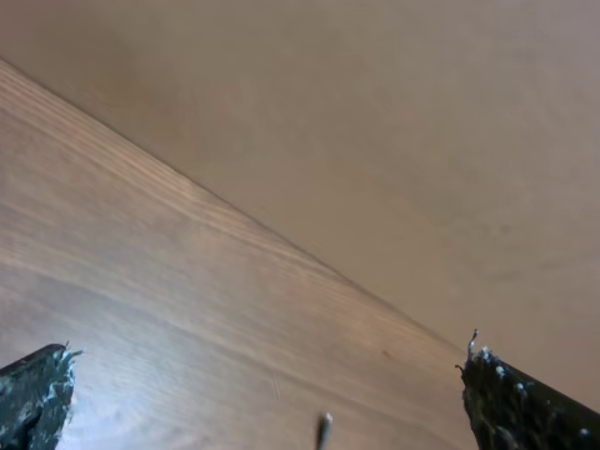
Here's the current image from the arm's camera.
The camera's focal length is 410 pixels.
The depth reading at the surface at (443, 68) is 12.8 inches.
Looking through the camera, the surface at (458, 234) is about 19.1 inches away.
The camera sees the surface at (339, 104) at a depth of 14.3 inches.
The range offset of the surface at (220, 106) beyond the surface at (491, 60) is 2.7 inches.
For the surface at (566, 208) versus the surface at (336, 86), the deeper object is the surface at (566, 208).
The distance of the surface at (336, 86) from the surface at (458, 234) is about 9.5 inches.
